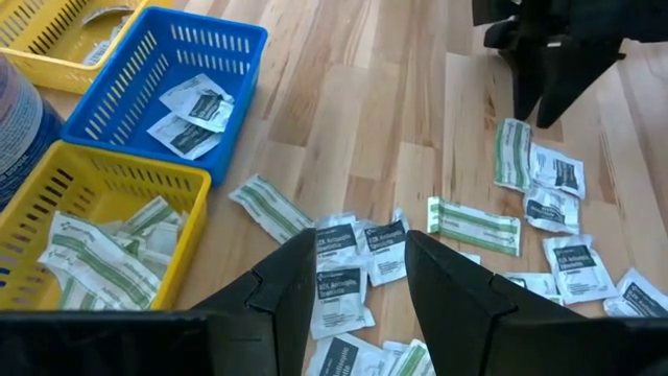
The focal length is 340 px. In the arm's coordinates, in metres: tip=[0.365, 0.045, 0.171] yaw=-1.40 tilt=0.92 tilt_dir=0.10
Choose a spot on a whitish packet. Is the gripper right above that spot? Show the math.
Whitish packet: at (349, 356)
Going straight down, the gripper lands at: (329, 335)
Offset right in the picture ≈ 0.014 m
Offset up in the picture ≈ -0.014 m
Picture right, in the arm's axes = (cos(yaw), sin(yaw)) = (cos(-1.40), sin(-1.40)) = (0.170, -0.985)
Picture up, in the arm's axes = (-sin(yaw), cos(yaw)) = (0.985, 0.170)
Move = offset right · picture right + offset up · picture up = 0.014 · (0.170, -0.985) + (-0.014) · (0.985, 0.170) = (-0.011, -0.016) m
Goal = tip + move = (0.365, 0.045) + (-0.011, -0.016) = (0.354, 0.029) m
Distance to move = √((-0.011)² + (-0.016)²) = 0.019 m
Lined up (within 0.02 m)? 0.019 < 0.02, so yes
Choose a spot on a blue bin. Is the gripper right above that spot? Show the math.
Blue bin: at (180, 45)
Going straight down, the gripper lands at: (329, 335)
Offset right in the picture ≈ -0.154 m
Offset up in the picture ≈ 0.251 m
Picture right, in the arm's axes = (cos(yaw), sin(yaw)) = (cos(-1.40), sin(-1.40)) = (0.170, -0.985)
Picture up, in the arm's axes = (-sin(yaw), cos(yaw)) = (0.985, 0.170)
Move = offset right · picture right + offset up · picture up = -0.154 · (0.170, -0.985) + 0.251 · (0.985, 0.170) = (0.221, 0.194) m
Goal = tip + move = (0.365, 0.045) + (0.221, 0.194) = (0.586, 0.239) m
Distance to move = √(0.221² + 0.194²) = 0.294 m
Lined up (within 0.02 m)? 0.294 ≥ 0.02, so no
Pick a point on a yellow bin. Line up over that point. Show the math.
Yellow bin: at (91, 183)
Going straight down, the gripper lands at: (329, 335)
Offset right in the picture ≈ -0.190 m
Offset up in the picture ≈ 0.102 m
Picture right, in the arm's axes = (cos(yaw), sin(yaw)) = (cos(-1.40), sin(-1.40)) = (0.170, -0.985)
Picture up, in the arm's axes = (-sin(yaw), cos(yaw)) = (0.985, 0.170)
Move = offset right · picture right + offset up · picture up = -0.190 · (0.170, -0.985) + 0.102 · (0.985, 0.170) = (0.068, 0.204) m
Goal = tip + move = (0.365, 0.045) + (0.068, 0.204) = (0.433, 0.249) m
Distance to move = √(0.068² + 0.204²) = 0.215 m
Lined up before moving (within 0.02 m)? 0.215 ≥ 0.02, so no
